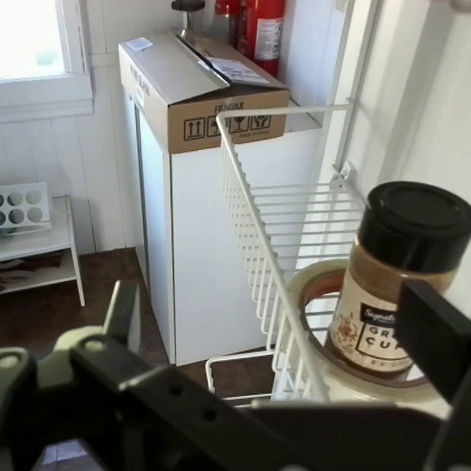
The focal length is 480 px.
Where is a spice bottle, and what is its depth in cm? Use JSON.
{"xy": [418, 223], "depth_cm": 18.9}
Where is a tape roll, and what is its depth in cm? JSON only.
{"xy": [316, 282], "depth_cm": 28.7}
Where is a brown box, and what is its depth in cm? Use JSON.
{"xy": [189, 79], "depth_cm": 95.5}
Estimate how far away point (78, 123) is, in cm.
153.7
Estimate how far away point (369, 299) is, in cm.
21.6
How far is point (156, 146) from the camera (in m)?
1.05
